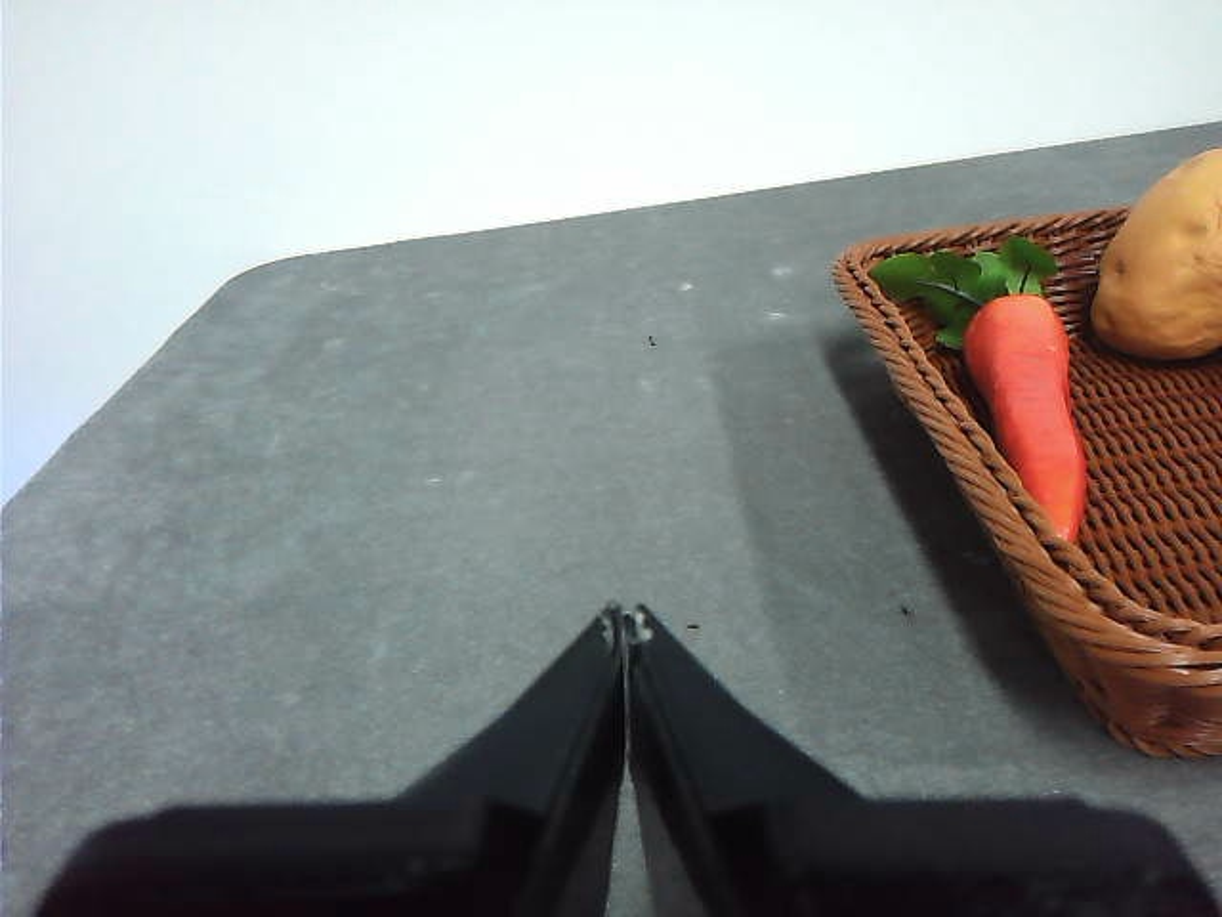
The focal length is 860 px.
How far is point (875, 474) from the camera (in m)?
0.367
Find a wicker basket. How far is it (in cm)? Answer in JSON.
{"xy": [1089, 610], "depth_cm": 19.8}
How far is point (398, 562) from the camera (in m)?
0.361
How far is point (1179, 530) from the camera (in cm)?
29.7
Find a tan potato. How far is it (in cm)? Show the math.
Location: (1156, 310)
Edges: (1156, 184), (1156, 358)
Apparent size = 358 - 184 = 174 px
True size ≈ 7.3 cm
Distance from the camera = focal length * true size / apparent size = 860 * 7.3 / 174 = 36.1 cm
